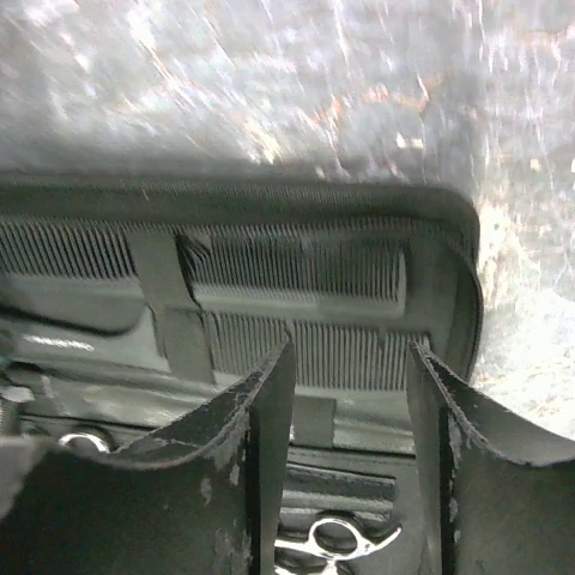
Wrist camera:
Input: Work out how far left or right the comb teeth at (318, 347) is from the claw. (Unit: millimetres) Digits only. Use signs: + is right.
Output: -13
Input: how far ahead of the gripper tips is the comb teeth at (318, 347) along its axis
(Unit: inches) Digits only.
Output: 0.8
